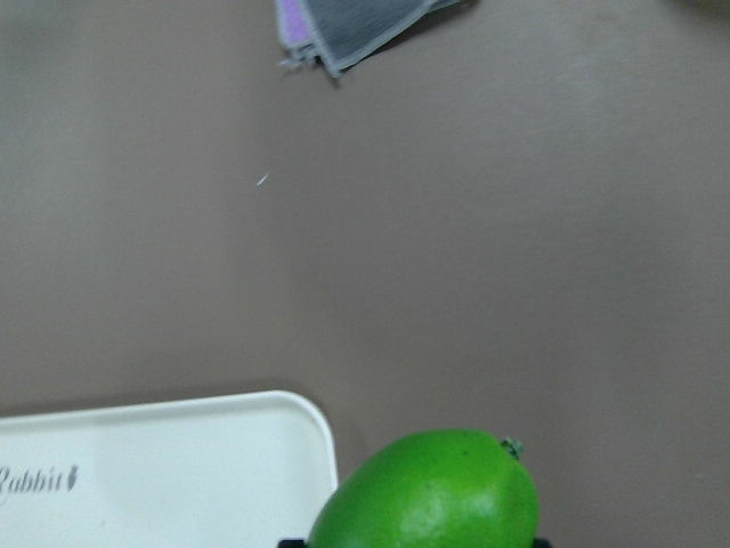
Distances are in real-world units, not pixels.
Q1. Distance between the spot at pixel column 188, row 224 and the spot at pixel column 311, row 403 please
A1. 15 cm

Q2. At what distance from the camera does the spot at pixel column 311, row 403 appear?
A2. 31 cm

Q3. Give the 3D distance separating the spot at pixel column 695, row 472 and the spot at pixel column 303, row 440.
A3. 21 cm

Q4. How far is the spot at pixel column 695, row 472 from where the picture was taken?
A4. 27 cm

